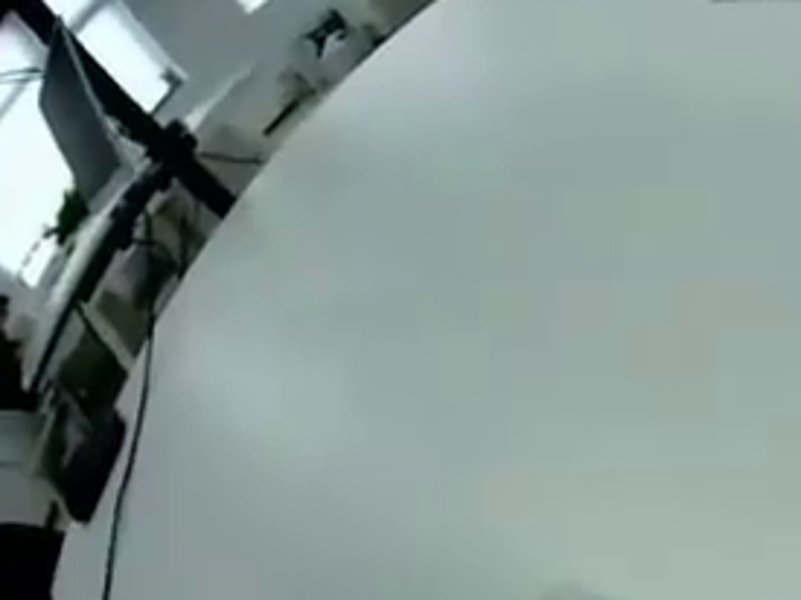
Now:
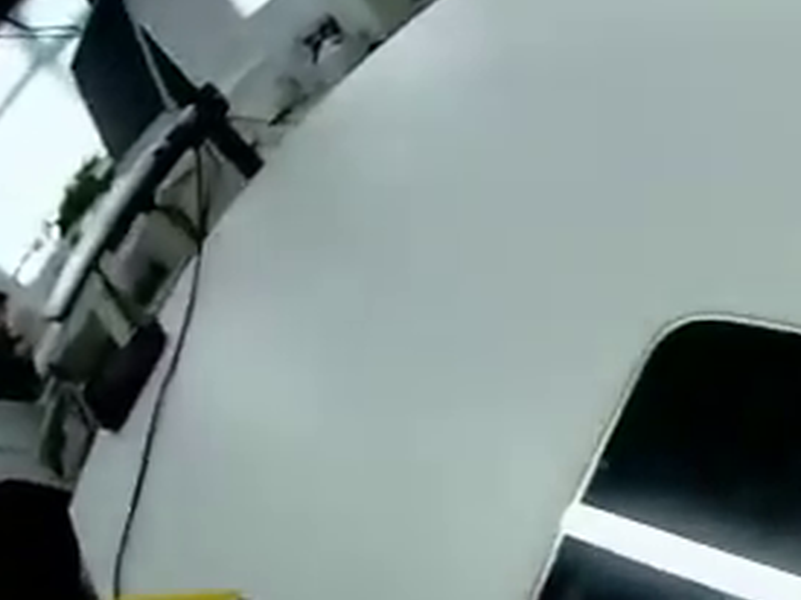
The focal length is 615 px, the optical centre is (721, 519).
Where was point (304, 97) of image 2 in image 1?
[308, 94]
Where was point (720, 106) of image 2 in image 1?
[639, 238]
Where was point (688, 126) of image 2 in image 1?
[599, 271]
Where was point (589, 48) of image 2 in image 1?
[517, 125]
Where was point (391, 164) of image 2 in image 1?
[313, 271]
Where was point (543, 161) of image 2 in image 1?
[444, 306]
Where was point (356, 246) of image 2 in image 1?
[273, 384]
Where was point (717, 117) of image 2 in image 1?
[633, 259]
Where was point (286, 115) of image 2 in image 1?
[285, 117]
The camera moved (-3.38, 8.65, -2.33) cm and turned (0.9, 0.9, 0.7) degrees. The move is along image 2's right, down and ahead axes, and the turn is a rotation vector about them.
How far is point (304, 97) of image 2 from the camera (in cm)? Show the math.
In image 1: (308, 94)
Lens distortion: too large to triangulate
Estimated depth ~ 276.1 cm
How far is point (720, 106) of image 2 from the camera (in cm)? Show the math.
In image 1: (639, 238)
Lens distortion: too large to triangulate
Estimated depth ~ 23.0 cm
